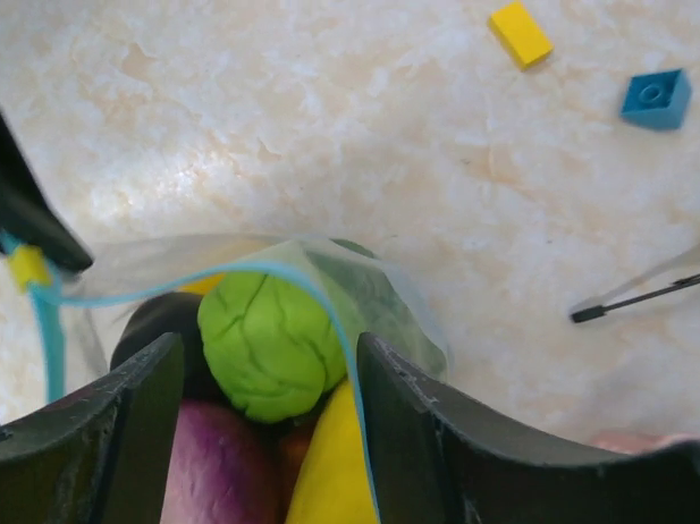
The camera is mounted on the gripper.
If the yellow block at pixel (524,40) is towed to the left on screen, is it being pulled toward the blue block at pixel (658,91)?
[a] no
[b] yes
a
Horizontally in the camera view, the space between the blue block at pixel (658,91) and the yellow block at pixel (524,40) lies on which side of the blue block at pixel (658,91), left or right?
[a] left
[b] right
a
